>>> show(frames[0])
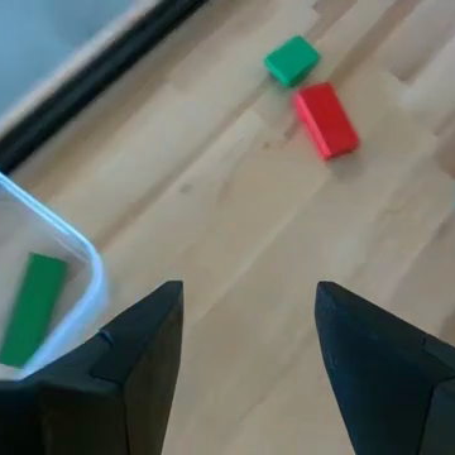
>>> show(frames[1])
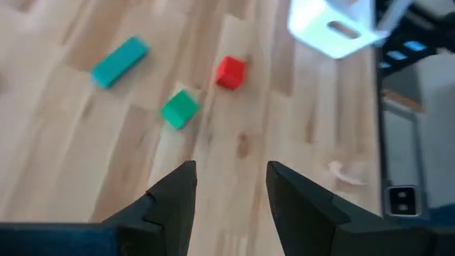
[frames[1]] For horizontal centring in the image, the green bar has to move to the right.
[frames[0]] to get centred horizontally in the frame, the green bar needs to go right.
